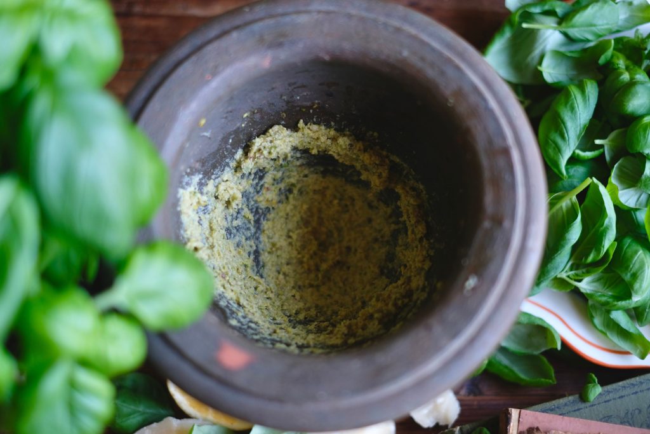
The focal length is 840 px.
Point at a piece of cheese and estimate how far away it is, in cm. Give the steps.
Pixel: (438, 410)
Edge pixels: (414, 420), (457, 402)
Apparent size = sqrt((457 - 414)**2 + (420 - 402)**2) = 47 px
True size ~ 2.3 cm
Depth = focal length * true size / apparent size = 840 * 2.3 / 47 = 41.1 cm
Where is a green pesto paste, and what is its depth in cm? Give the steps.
Pixel: (312, 238)
Edge pixels: (179, 197), (427, 273)
Apparent size = sqrt((427 - 179)**2 + (273 - 197)**2) = 259 px
True size ~ 11.3 cm
Depth = focal length * true size / apparent size = 840 * 11.3 / 259 = 36.6 cm
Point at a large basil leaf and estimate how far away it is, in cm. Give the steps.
Pixel: (90, 166)
Edge pixels: (44, 83), (132, 242)
Apparent size = sqrt((132 - 44)**2 + (242 - 83)**2) = 182 px
True size ~ 5.4 cm
Depth = focal length * true size / apparent size = 840 * 5.4 / 182 = 24.9 cm
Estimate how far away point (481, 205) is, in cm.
30.5
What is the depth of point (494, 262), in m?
0.30
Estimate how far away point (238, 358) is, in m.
0.30
